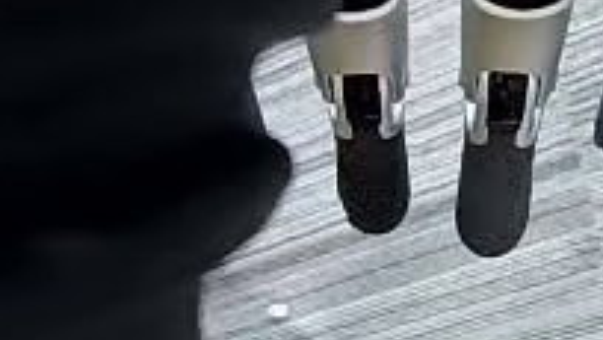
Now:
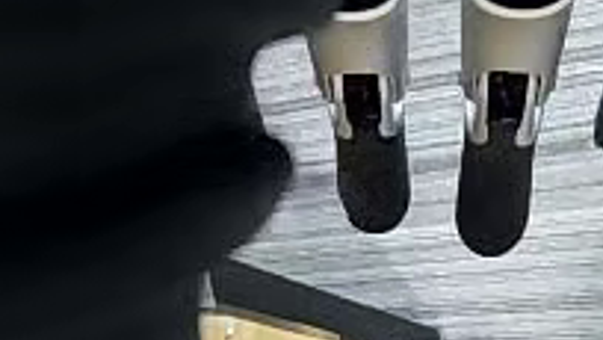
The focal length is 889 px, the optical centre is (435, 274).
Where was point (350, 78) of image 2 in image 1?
on the gripper
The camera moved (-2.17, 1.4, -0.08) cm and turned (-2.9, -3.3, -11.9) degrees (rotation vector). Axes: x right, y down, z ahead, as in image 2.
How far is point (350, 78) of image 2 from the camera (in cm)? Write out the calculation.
Same point in image 1: it moves with the camera, so can't triangulate
Depth by eye ≈ 13.4 cm
